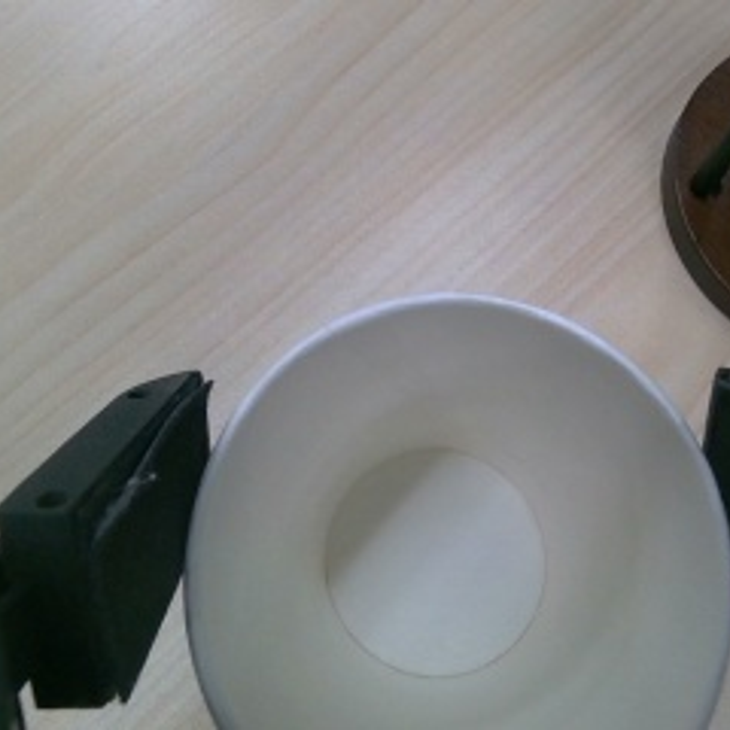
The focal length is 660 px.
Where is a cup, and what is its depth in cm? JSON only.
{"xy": [448, 515], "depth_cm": 16.2}
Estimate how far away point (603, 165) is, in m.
0.193
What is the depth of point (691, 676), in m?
0.080
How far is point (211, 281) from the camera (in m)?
0.184
